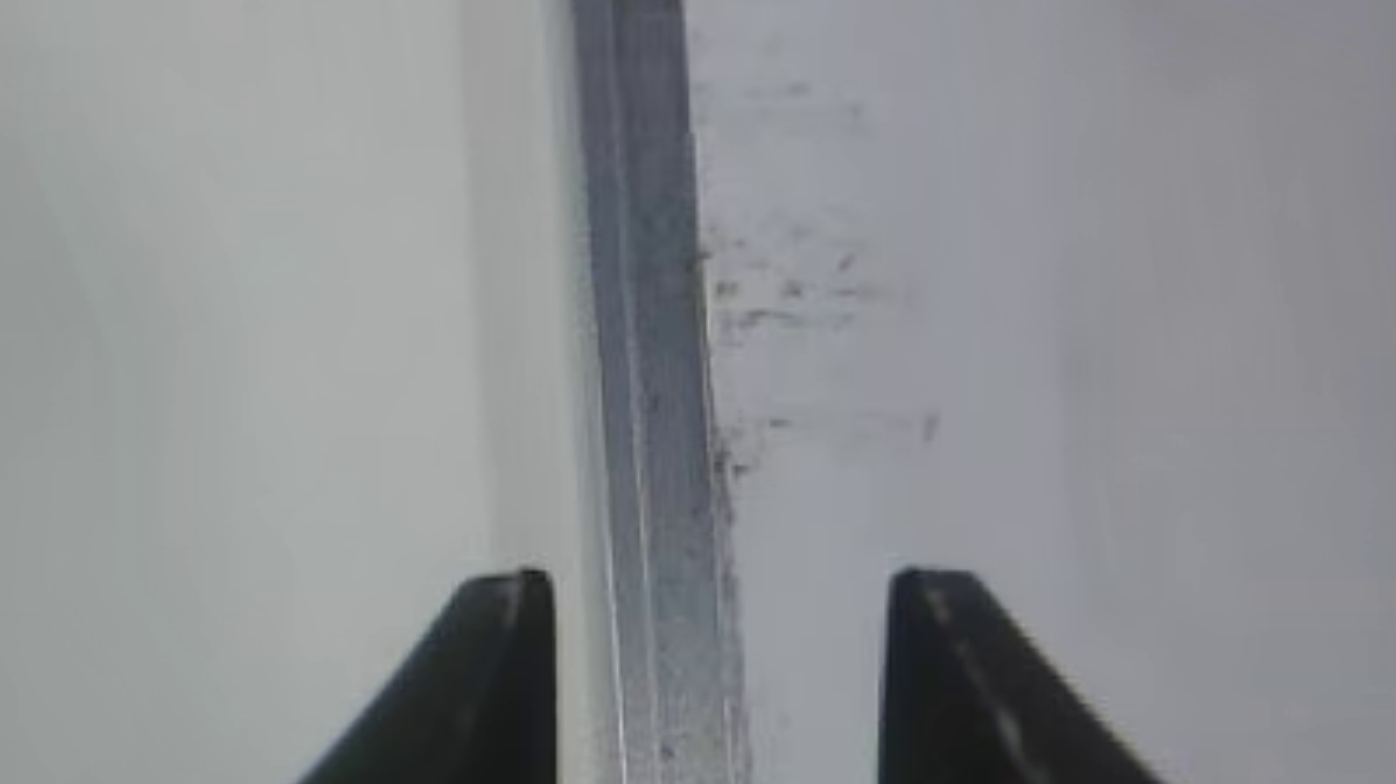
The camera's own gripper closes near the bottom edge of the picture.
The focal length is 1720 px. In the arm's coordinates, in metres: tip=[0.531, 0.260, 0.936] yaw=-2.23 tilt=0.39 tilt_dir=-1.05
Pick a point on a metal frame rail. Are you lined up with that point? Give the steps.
Metal frame rail: at (638, 341)
Going straight down, the gripper lands at: (566, 467)
Gap right in the picture ~ 0.011 m
Gap up in the picture ~ 0.019 m
Picture right, in the arm's axes = (cos(yaw), sin(yaw)) = (cos(-2.23), sin(-2.23)) = (-0.612, -0.790)
Picture up, in the arm's axes = (-sin(yaw), cos(yaw)) = (0.790, -0.612)
Move = gap right * picture right + gap up * picture up = 0.011 * (-0.612, -0.790) + 0.019 * (0.790, -0.612) = (0.008, -0.020) m
Goal = tip + move = (0.531, 0.260) + (0.008, -0.020) = (0.539, 0.240) m
Distance to move = sqrt(0.008**2 + (-0.020)**2) = 0.022 m
Lined up (within 0.02 m)? 0.022 >= 0.02, so no
